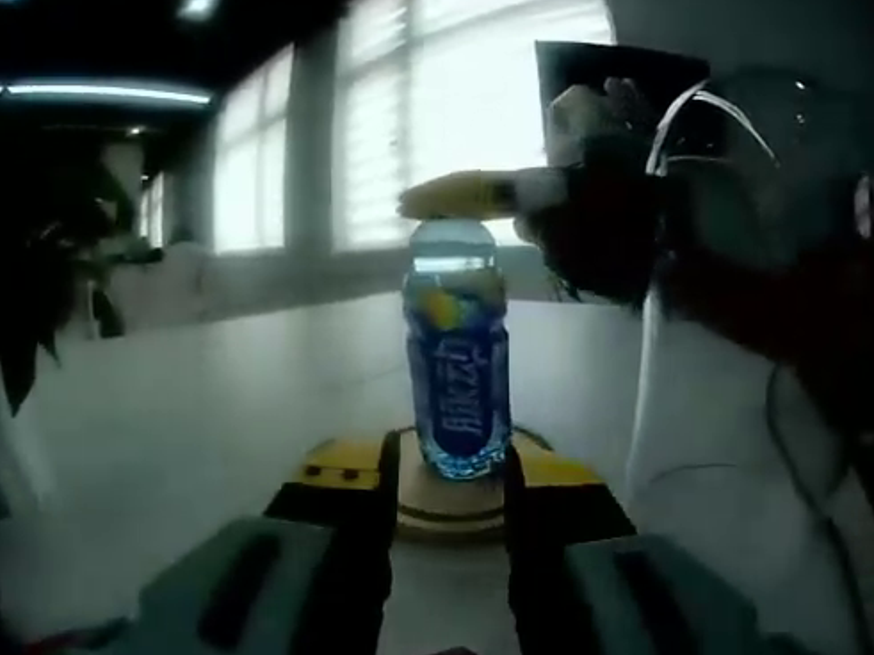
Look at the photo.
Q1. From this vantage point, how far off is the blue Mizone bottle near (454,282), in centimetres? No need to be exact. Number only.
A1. 23

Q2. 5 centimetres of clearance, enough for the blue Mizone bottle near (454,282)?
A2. no

